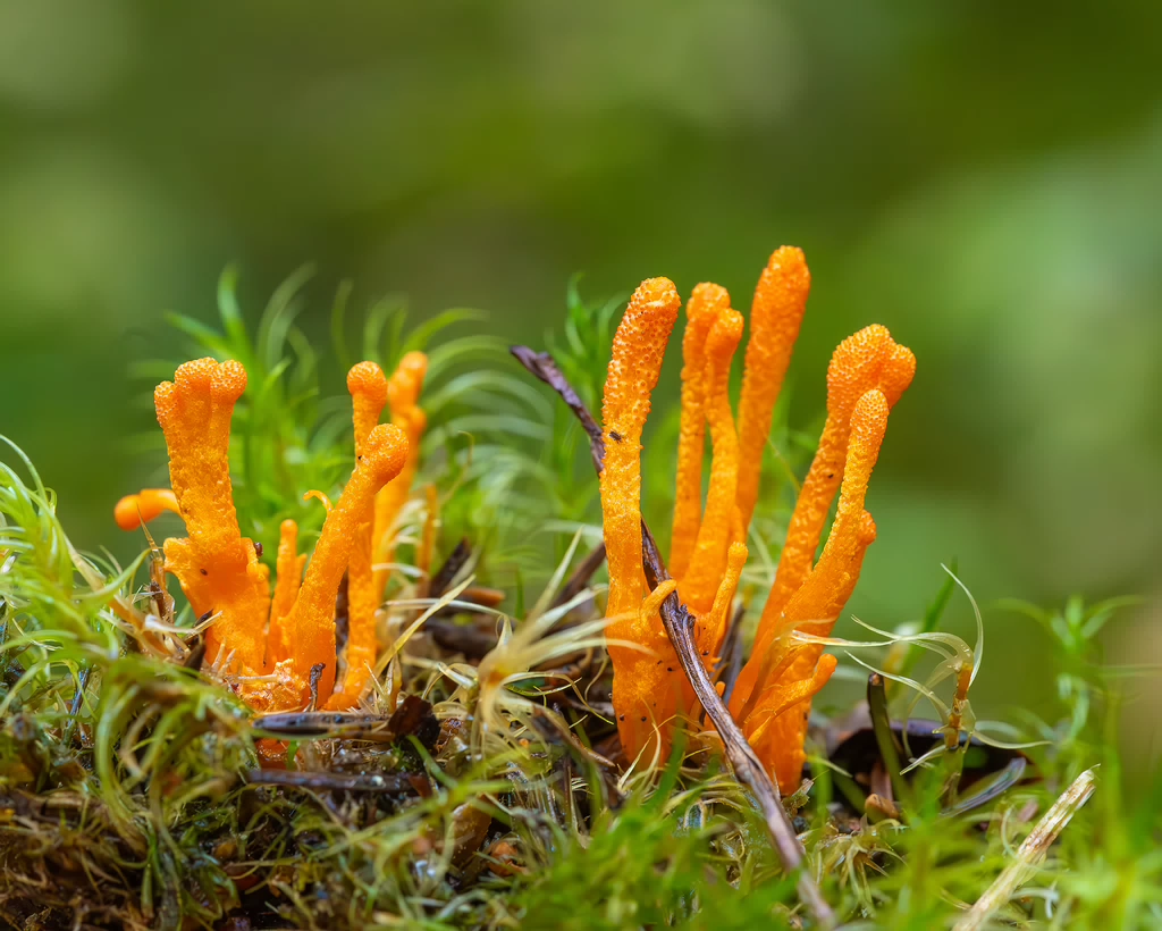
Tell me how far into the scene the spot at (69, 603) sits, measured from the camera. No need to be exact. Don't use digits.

nine centimetres

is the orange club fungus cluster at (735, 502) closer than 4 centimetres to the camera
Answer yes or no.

no

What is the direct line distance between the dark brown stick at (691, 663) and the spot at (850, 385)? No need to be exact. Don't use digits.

two centimetres

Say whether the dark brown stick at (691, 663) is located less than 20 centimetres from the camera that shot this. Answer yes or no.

yes

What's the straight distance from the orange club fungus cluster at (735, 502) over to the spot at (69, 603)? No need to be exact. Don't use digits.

four centimetres

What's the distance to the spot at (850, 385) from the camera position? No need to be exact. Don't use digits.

ten centimetres

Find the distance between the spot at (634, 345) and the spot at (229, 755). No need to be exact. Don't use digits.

three centimetres

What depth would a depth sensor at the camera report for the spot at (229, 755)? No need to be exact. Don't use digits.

eight centimetres

